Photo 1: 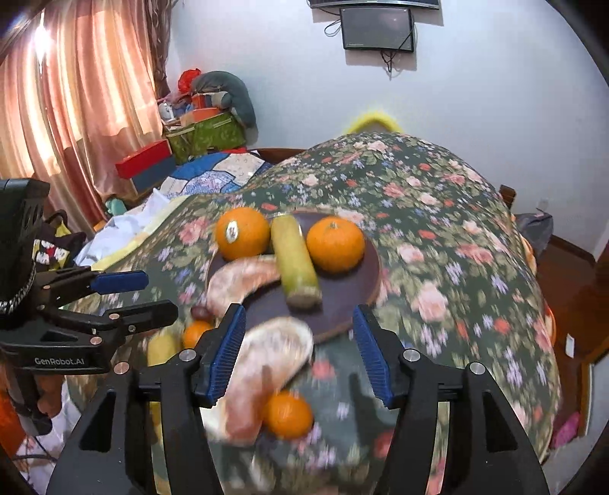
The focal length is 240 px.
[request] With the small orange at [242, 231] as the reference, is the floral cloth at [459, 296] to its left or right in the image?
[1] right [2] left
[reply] 1
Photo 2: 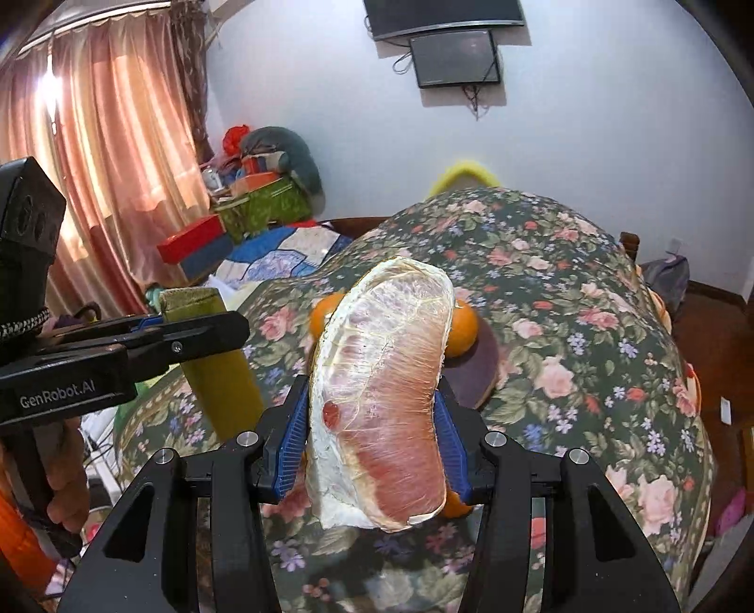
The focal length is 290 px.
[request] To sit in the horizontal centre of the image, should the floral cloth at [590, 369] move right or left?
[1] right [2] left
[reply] 2
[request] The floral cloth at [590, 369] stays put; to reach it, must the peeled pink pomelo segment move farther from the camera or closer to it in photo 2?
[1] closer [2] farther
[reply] 2
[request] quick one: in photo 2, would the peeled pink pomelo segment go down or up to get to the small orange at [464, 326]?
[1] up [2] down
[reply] 1
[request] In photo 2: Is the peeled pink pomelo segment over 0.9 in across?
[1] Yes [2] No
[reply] 1
